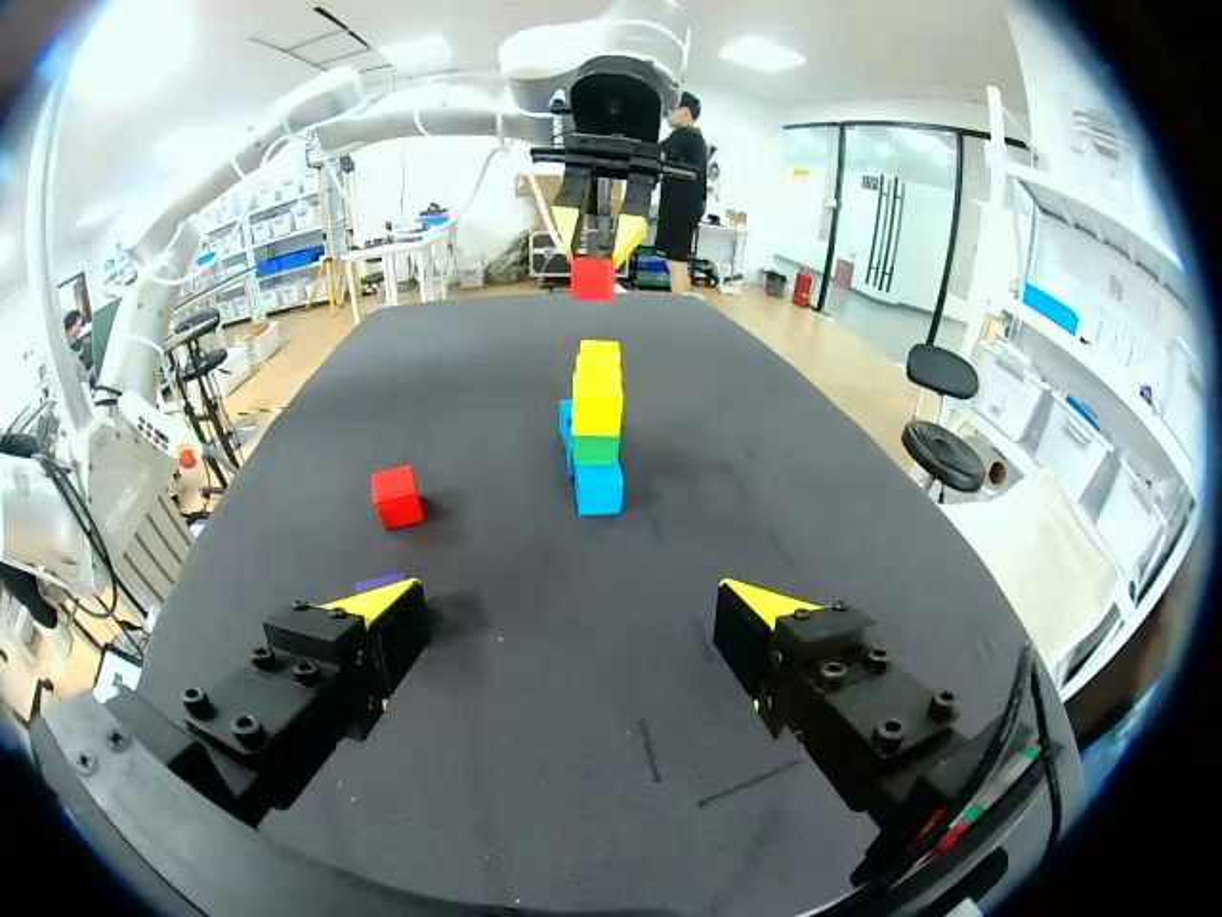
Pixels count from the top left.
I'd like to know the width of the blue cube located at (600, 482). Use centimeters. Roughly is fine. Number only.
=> 3
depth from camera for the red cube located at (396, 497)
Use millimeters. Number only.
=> 246
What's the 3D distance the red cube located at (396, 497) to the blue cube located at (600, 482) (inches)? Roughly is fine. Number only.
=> 5
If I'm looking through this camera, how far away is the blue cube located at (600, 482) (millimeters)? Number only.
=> 270
